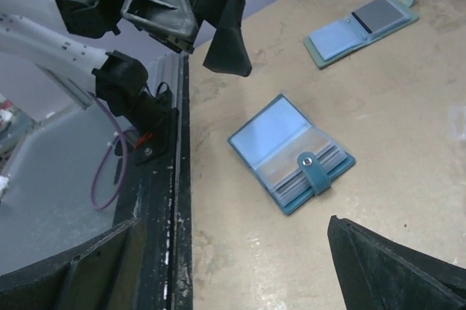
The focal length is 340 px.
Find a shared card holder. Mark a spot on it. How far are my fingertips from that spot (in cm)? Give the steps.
Where the fingertips would meet: pixel (235, 238), depth ≈ 14.6 cm
Shared card holder: pixel (295, 160), depth ≈ 40.8 cm
Forward = object depth - fingertip depth = 40.8 - 14.6 = 26.2 cm
Right of the fingertips ≈ 6.9 cm
Down from the fingertips ≈ -3.1 cm
Total distance = √(forward² + right² + down²) = √(26.2² + 6.9² + (-3.1)²) = 27.3 cm
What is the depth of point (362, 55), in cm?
50.6
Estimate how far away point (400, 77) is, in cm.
43.9
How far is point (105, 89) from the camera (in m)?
0.557
